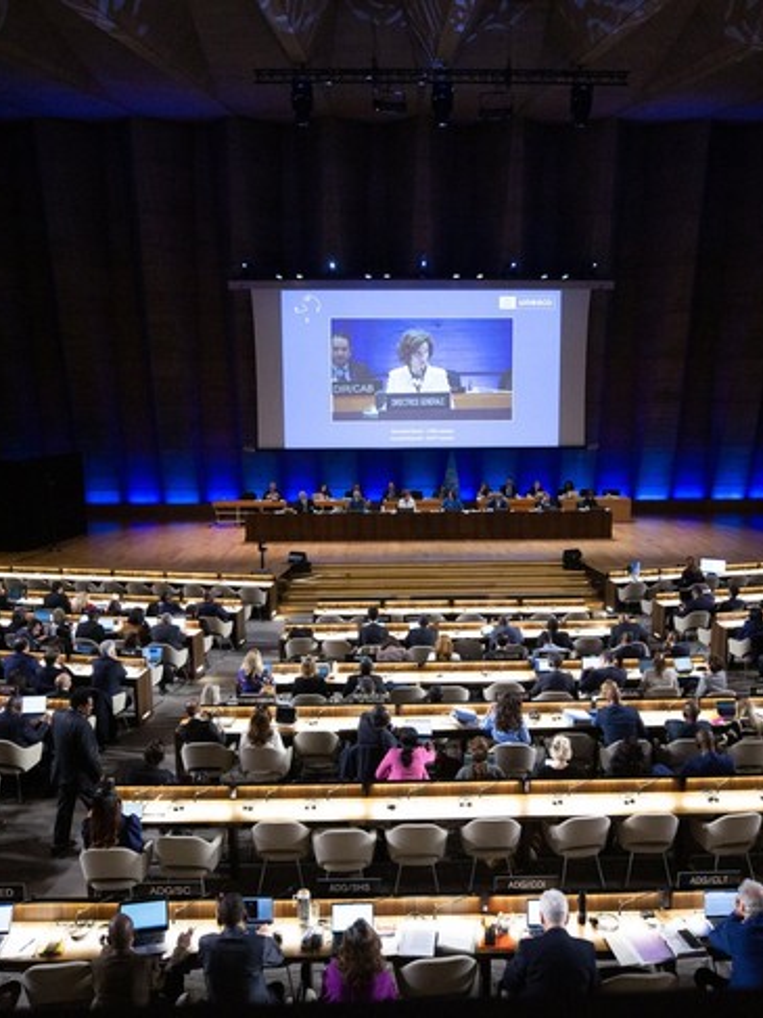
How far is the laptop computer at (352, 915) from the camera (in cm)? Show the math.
Opposite edges: (330, 920), (374, 920)
Physical span ≈ 25.9 cm
Apparent span = 374 - 330 = 44 px
Focal length ≈ 960 px
Depth = focal length · physical span / apparent span = 960 · 25.9 / 44 = 565.1 cm
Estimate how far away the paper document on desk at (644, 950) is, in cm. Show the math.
Opposite edges: (609, 949), (669, 945)
Physical span ≈ 33.5 cm
Apparent span = √((669 - 609)² + (949 - 945)²) = 60 px
Depth = focal length · physical span / apparent span = 960 · 33.5 / 60 = 536.0 cm
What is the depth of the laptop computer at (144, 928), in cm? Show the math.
Opposite edges: (144, 900), (144, 953)
Physical span ≈ 30.0 cm
Apparent span = 953 - 900 = 53 px
Depth = focal length · physical span / apparent span = 960 · 30.0 / 53 = 543.4 cm
